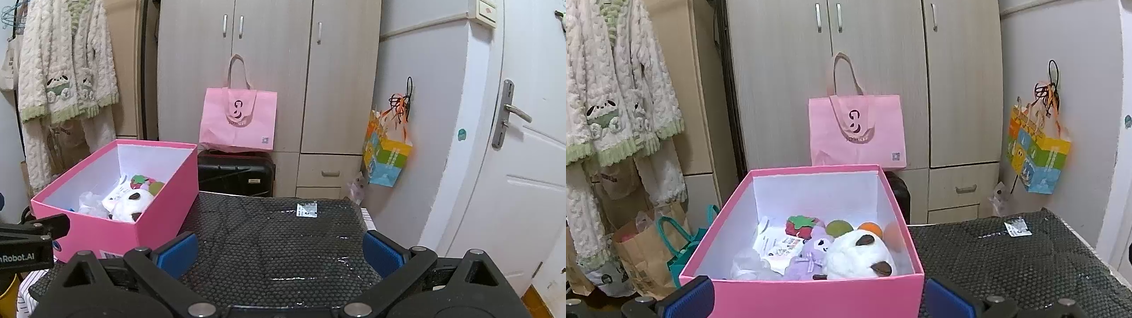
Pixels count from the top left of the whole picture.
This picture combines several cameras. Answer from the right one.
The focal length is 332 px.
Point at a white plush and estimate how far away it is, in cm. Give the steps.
Position in the image: (858, 258)
Endpoints: (825, 255), (889, 252)
Apparent size = sqrt((889 - 825)**2 + (255 - 252)**2) = 64 px
Real size ~ 6.2 cm
Distance = focal length * real size / apparent size = 332 * 6.2 / 64 = 32.2 cm
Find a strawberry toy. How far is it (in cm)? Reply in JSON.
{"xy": [802, 225], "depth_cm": 47.8}
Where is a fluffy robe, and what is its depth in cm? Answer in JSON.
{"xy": [605, 104], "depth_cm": 80.8}
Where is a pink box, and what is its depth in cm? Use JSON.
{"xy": [808, 317], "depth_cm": 25.8}
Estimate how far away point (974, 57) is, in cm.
107.7
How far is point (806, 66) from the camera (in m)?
1.08
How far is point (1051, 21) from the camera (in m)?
0.74
